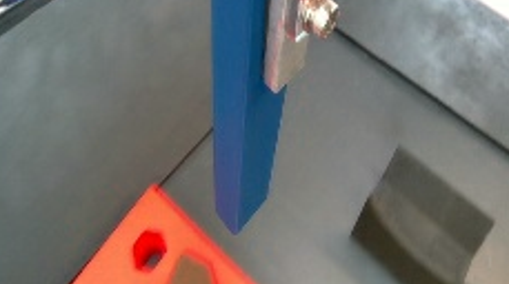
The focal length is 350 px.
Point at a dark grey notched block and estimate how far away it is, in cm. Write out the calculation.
Location: (425, 231)
Opposite edges: (397, 276), (461, 197)
Size in pixels = √((461 − 397)² + (276 − 197)²) = 102 px
Actual size ≈ 11.1 cm
Depth = focal length × actual size / size in pixels = 350 × 11.1 / 102 = 38.1 cm
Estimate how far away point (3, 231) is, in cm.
35.6
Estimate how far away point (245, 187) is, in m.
0.19
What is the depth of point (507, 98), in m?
0.47
